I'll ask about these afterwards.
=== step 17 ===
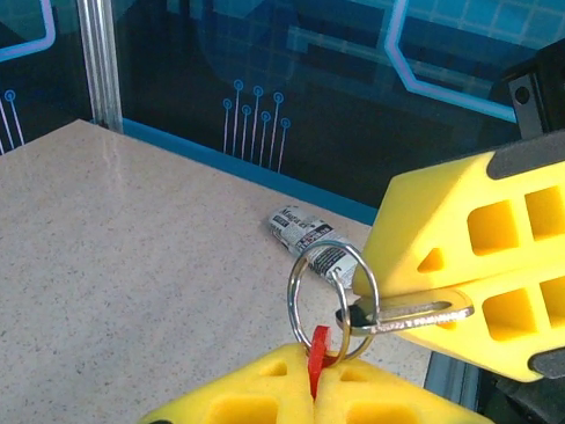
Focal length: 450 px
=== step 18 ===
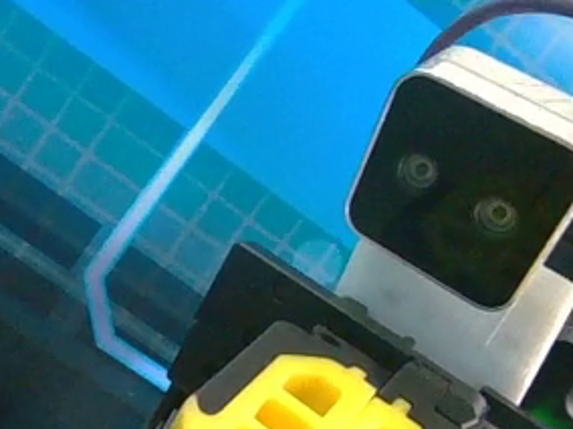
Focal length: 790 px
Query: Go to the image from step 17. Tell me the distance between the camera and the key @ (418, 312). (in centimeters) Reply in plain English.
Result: Relative to the camera, the key @ (418, 312) sits at a depth of 8.6 cm.
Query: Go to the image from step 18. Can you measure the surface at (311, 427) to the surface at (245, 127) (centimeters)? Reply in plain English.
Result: Straight-line distance, the surface at (311, 427) to the surface at (245, 127): 53.5 cm.
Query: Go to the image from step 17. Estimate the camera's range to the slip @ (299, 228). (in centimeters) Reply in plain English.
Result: Relative to the camera, the slip @ (299, 228) sits at a depth of 61.0 cm.
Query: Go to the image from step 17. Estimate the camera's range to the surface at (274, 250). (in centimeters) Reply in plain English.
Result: The surface at (274, 250) sits 62.5 cm from the camera.
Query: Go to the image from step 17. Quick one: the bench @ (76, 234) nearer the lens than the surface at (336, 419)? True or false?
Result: false
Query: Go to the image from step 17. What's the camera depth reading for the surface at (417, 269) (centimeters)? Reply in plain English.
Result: The surface at (417, 269) sits 9.1 cm from the camera.
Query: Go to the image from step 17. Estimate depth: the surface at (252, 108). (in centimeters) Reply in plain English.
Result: The distance between the lens and the surface at (252, 108) is 75.6 cm.
